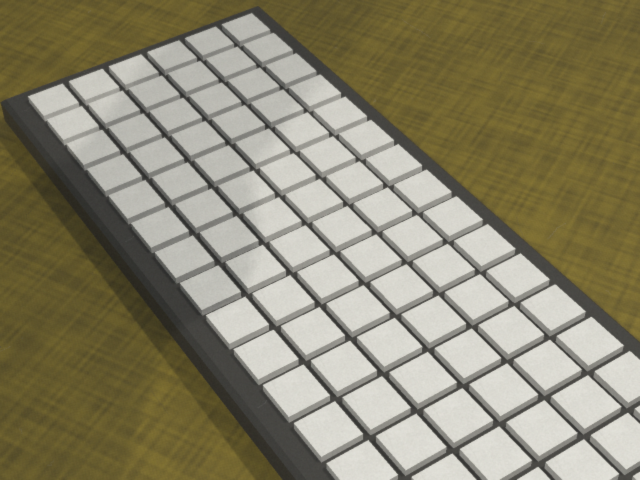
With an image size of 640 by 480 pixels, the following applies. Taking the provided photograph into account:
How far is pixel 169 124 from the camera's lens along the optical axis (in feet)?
1.683

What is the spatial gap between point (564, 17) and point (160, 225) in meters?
0.243

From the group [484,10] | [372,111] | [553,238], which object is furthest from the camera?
[484,10]

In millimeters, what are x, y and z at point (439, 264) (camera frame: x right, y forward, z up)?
(43, 453, -9)

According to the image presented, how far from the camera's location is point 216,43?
554mm

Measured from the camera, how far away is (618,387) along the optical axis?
41.0cm

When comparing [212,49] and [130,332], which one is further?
[212,49]

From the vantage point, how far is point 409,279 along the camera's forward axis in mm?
447

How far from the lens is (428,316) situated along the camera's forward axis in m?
0.434

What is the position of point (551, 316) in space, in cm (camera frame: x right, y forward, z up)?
(8.1, 43.4, -2.7)

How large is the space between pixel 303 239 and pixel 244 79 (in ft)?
0.338

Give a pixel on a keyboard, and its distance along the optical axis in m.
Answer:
(332, 269), 0.451 m

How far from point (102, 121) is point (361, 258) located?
0.134 meters

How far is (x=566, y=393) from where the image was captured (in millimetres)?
409

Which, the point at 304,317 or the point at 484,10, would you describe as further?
the point at 484,10

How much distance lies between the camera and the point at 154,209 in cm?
47.7

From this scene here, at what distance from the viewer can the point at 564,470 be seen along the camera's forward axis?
1.269ft

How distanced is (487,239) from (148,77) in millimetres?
171
